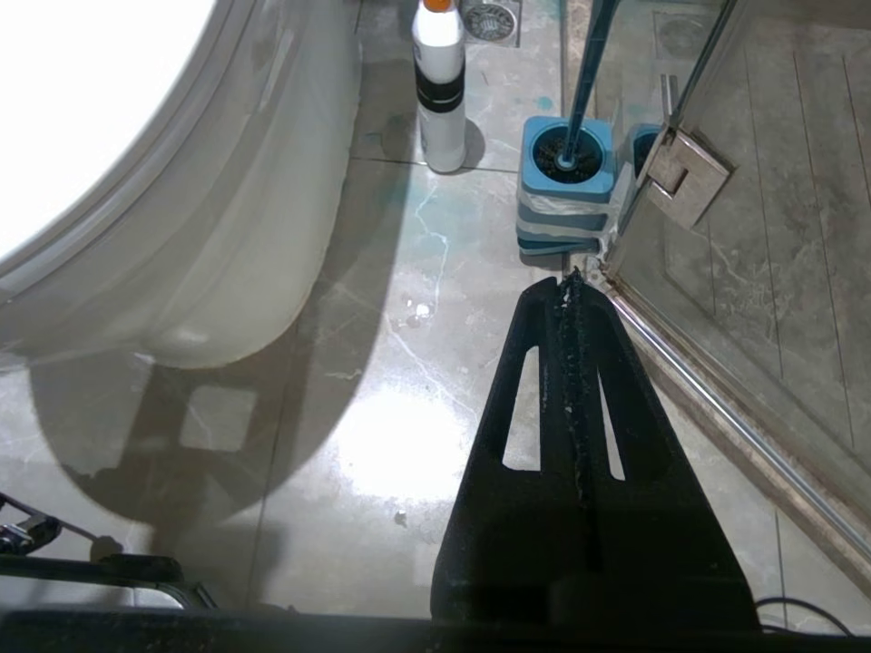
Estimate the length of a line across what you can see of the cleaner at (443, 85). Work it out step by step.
Physical span ≈ 5.4 cm
Opposite edges: (417, 87), (464, 85)
Span in the image = √((464 - 417)² + (87 - 85)²) = 47 px
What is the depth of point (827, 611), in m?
0.628
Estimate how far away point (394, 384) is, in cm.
71.5
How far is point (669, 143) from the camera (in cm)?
48.1
